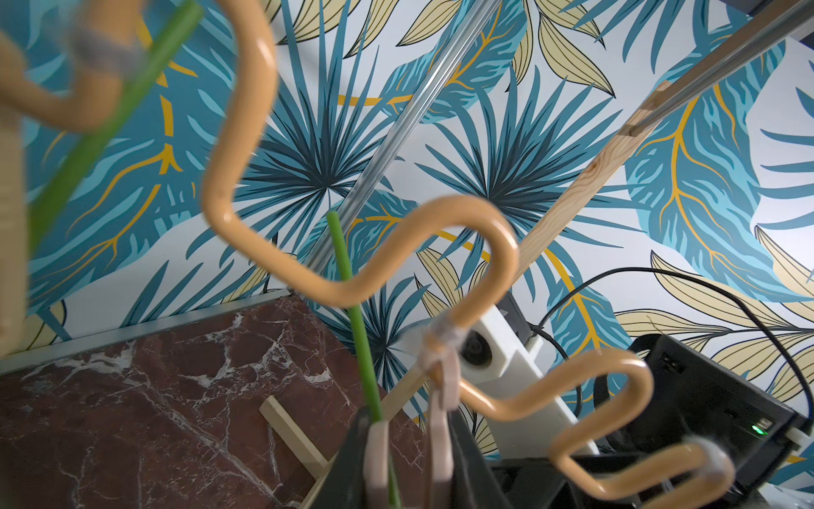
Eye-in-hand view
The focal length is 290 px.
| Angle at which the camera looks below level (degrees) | 12 |
